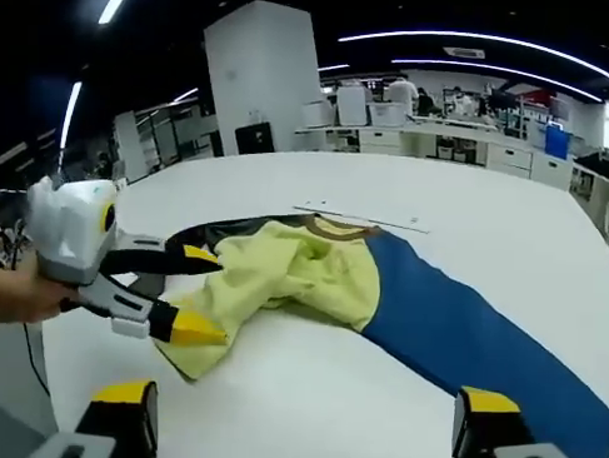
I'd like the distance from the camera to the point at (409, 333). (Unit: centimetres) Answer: Roughly 22.8 cm.
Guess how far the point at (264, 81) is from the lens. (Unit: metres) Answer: Roughly 2.562 m.
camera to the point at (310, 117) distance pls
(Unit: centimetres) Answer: Roughly 252.4 cm.
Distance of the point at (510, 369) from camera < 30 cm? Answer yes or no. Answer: Yes.
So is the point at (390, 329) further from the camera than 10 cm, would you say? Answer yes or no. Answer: Yes.
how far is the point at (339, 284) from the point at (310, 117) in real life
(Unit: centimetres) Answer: Roughly 253.7 cm.
